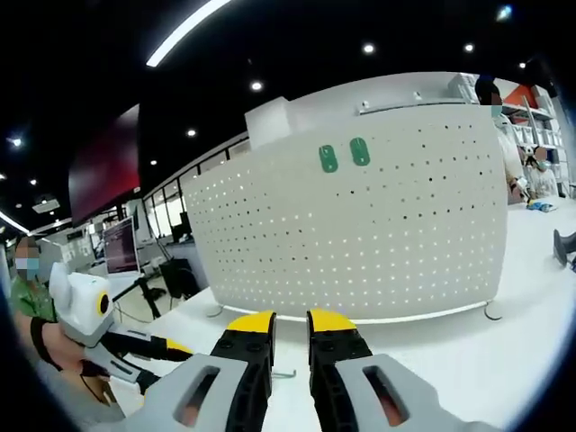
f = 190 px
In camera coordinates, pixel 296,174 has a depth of 31.7 centimeters.
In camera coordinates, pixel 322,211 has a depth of 31.4 centimeters.
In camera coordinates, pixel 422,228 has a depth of 24.8 centimeters.
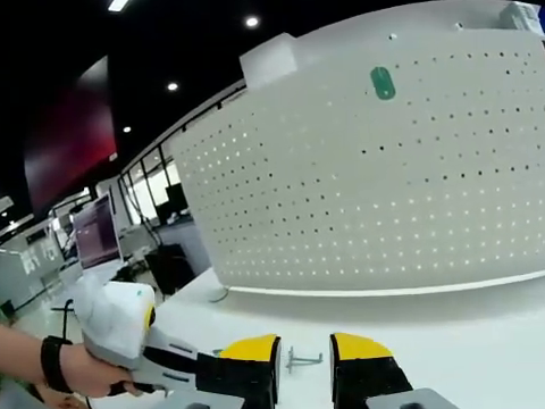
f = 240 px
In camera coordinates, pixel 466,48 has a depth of 18.0 centimeters.
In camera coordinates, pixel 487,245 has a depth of 23.4 centimeters.
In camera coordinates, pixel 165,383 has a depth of 15.8 centimeters.
